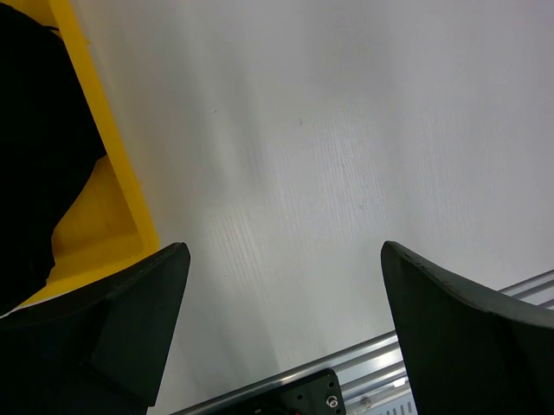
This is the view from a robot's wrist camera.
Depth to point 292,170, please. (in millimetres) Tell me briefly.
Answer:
It's 354 mm away.
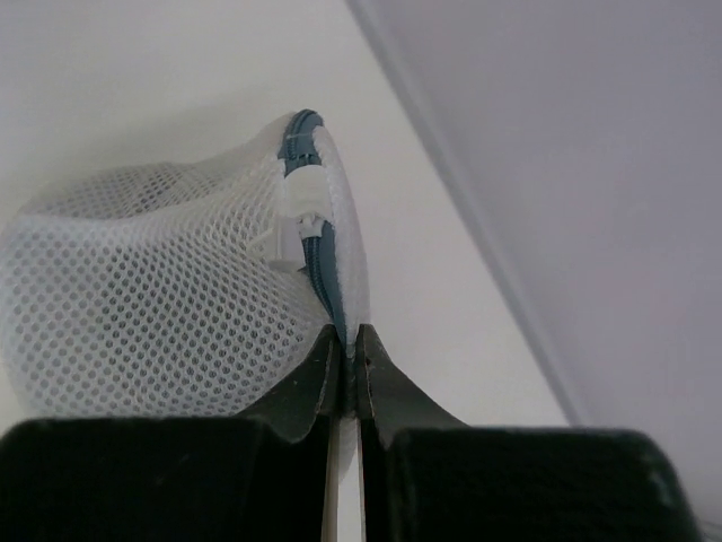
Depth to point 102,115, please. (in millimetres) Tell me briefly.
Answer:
It's 337 mm away.
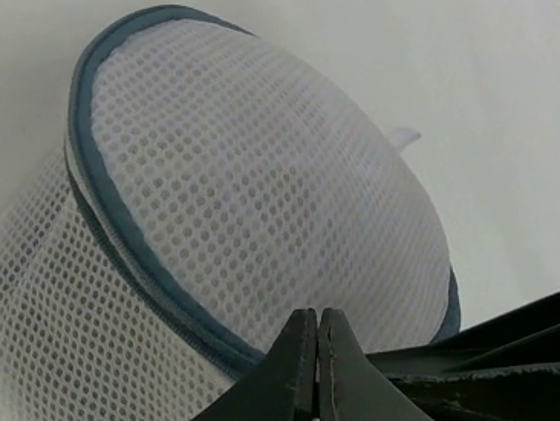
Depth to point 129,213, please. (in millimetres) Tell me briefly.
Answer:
It's 158 mm away.
